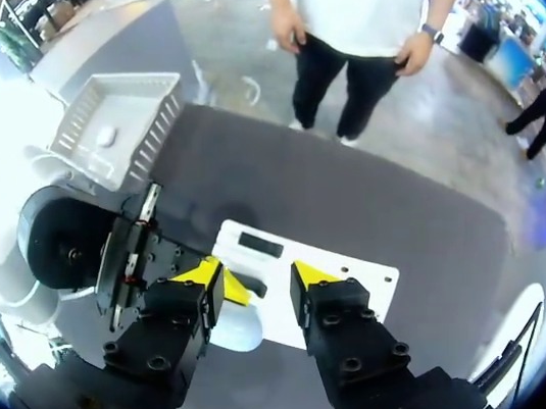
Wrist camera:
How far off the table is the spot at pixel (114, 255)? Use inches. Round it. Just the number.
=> 8
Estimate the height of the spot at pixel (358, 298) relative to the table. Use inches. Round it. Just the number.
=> 10
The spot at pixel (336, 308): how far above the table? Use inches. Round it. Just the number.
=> 10
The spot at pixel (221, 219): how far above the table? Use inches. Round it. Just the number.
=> 0
